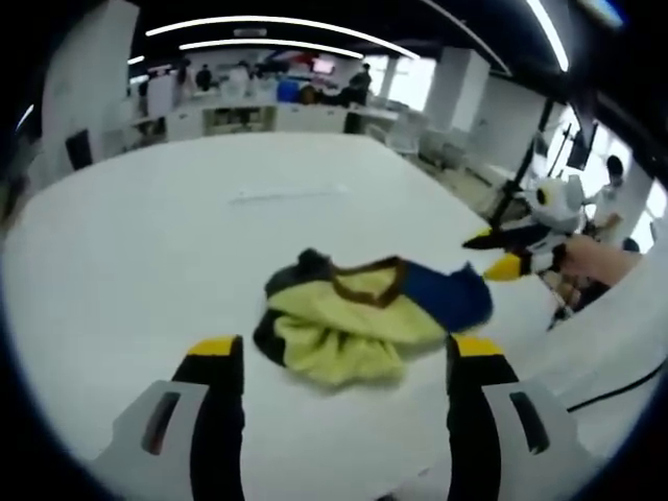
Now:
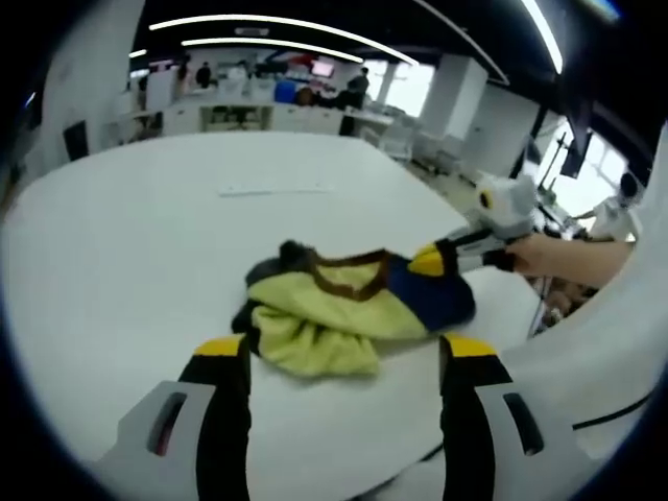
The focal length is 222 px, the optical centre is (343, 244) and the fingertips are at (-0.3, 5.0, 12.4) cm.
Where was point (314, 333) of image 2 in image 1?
[339, 341]
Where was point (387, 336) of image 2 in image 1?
[410, 340]
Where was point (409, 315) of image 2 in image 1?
[428, 319]
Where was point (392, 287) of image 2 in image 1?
[408, 292]
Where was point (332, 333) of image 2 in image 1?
[357, 340]
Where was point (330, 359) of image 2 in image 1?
[356, 365]
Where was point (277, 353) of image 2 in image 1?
[302, 362]
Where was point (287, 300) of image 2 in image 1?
[310, 309]
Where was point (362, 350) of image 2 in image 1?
[387, 355]
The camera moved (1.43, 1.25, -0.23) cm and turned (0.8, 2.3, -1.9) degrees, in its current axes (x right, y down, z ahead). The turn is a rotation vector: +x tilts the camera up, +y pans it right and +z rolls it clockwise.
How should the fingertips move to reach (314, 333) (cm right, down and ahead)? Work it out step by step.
In image 1: (339, 341)
Lens distortion: too large to triangulate
Depth ≈ 23.6 cm
Right of the camera ≈ -3.2 cm
Down from the camera ≈ 10.1 cm
From the fingertips = (right, down, depth) - fingertips = (-3.2, 10.1, 23.6) - (-0.3, 5.0, 12.4) = (-2.9, 5.1, 11.2) cm
Between the fingers? no
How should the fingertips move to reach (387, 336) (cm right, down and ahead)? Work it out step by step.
In image 1: (410, 340)
Lens distortion: too large to triangulate
Depth ≈ 25.1 cm
Right of the camera ≈ 5.4 cm
Down from the camera ≈ 11.2 cm
From the fingertips = (right, down, depth) - fingertips = (5.4, 11.2, 25.1) - (-0.3, 5.0, 12.4) = (5.7, 6.2, 12.7) cm
Between the fingers? no
